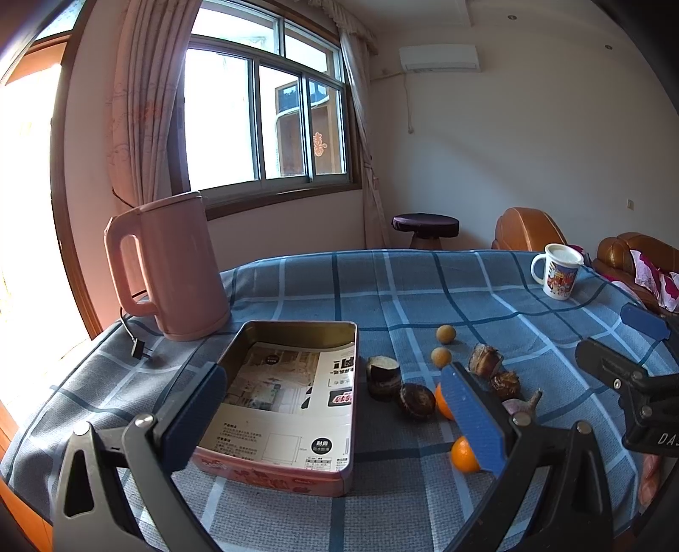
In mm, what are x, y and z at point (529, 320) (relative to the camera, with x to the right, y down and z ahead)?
(329, 50, 339)

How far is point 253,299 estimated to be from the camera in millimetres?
483

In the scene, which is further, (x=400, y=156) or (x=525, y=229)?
(x=400, y=156)

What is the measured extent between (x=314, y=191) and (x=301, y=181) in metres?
0.126

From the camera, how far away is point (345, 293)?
0.479 meters

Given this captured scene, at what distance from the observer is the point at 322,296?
47.7 cm

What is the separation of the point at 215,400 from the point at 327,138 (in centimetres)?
236.0

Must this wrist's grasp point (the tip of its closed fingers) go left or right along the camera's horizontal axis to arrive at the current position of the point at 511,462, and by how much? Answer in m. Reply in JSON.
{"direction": "right", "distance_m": 0.047}

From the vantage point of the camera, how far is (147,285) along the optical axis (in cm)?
33.7

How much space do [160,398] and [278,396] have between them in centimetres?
14.8

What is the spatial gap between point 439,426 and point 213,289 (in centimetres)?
38.3

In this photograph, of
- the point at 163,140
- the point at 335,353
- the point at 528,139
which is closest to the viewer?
the point at 335,353

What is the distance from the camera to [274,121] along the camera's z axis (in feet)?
4.759

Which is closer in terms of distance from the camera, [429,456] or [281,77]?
[429,456]

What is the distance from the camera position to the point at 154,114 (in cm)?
63.6

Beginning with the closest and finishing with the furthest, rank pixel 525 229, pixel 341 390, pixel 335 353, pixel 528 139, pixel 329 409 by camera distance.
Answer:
pixel 329 409, pixel 341 390, pixel 335 353, pixel 525 229, pixel 528 139

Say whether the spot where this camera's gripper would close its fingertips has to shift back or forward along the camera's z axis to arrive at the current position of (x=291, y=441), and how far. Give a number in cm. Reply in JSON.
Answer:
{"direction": "forward", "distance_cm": 8.3}

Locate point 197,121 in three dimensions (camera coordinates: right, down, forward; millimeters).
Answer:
(-686, -861, 985)

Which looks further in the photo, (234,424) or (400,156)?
(400,156)

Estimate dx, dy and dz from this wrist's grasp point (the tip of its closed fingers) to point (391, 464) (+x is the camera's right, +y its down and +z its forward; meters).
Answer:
(0.051, 0.116, 0.053)

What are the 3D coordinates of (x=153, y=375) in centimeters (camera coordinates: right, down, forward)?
(-25.2, 12.0, 28.8)

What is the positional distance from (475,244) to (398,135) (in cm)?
135.9

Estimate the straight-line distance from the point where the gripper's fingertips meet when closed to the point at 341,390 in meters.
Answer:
0.160

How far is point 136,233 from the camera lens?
0.984 ft

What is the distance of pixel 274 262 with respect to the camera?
20.37 inches

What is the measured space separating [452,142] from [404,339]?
247.9 cm

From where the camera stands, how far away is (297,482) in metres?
0.151
